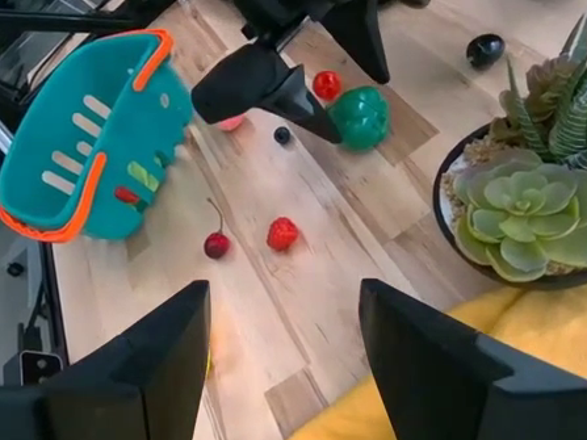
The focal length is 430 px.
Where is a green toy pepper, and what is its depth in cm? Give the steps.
Pixel: (360, 113)
Endpoints: (351, 91), (373, 146)
Size in pixels = √((373 - 351)² + (146 - 91)²) = 59 px
Real size ≈ 4.6 cm
Distance from the camera = focal length · real size / size in pixels = 430 · 4.6 / 59 = 33.5 cm
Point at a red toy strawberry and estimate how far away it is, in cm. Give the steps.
Pixel: (284, 231)
Endpoints: (269, 246), (292, 223)
Size in pixels = √((292 - 269)² + (246 - 223)²) = 33 px
Real size ≈ 2.6 cm
Distance from the camera = focal length · real size / size in pixels = 430 · 2.6 / 33 = 33.9 cm
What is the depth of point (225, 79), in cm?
27.1
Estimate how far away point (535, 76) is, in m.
0.206
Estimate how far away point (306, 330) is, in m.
0.317
